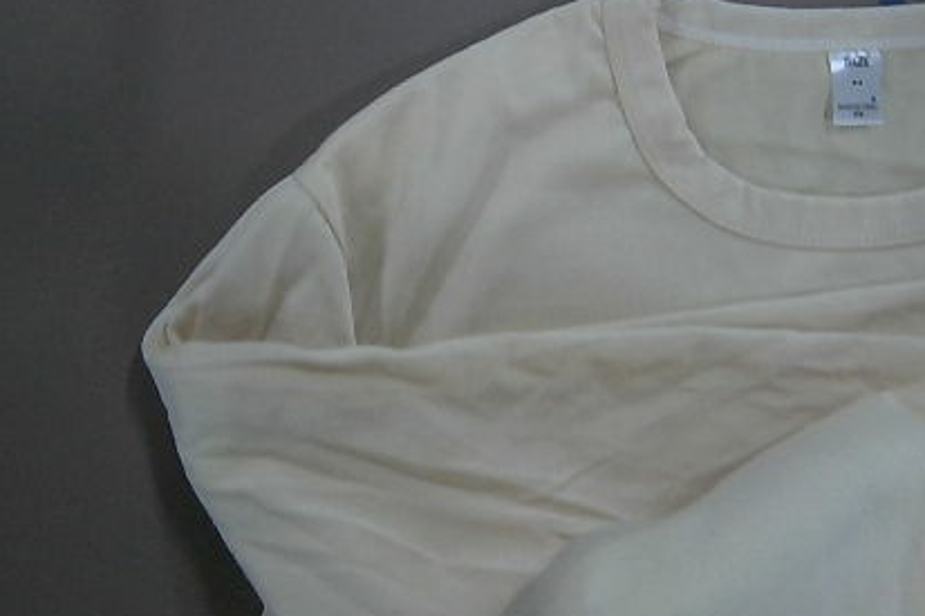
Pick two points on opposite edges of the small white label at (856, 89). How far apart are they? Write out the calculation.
True span: about 2.6 cm
Opposite edges: (855, 50), (857, 123)
Span in pixels = sqrt((857 - 855)^2 + (123 - 50)^2) = 73 px
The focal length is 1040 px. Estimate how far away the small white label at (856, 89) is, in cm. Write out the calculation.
Distance from the camera = focal length * true span / span in pixels = 1040 * 2.6 / 73 = 37.0 cm
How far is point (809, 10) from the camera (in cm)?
36.6
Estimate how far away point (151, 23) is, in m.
0.33
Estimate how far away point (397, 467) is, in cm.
32.1
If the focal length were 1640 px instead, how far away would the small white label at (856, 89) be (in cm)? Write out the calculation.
Distance from the camera = focal length * true span / span in pixels = 1640 * 2.6 / 73 = 58.4 cm
